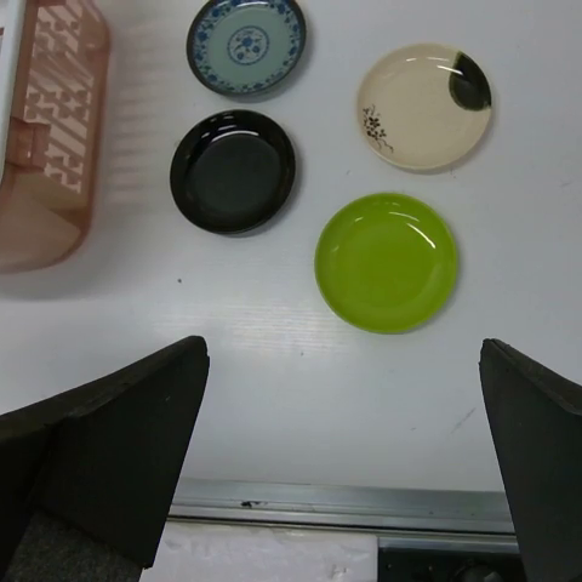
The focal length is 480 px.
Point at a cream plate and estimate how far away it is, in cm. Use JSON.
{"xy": [426, 96], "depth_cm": 54.5}
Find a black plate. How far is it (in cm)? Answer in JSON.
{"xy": [234, 163], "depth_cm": 55.5}
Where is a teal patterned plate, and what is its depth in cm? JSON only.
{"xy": [245, 43], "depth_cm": 58.5}
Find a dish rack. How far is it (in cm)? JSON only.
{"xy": [35, 55], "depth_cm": 46.8}
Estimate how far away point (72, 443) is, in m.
0.081
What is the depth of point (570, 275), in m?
0.497
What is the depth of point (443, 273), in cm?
50.2
